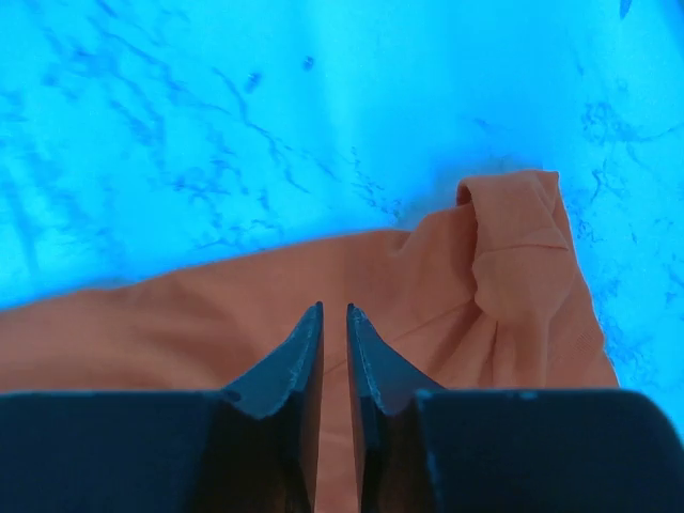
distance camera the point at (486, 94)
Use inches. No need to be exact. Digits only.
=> 7
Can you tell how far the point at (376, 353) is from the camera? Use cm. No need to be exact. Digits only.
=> 10
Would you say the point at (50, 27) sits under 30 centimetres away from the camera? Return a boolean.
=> true
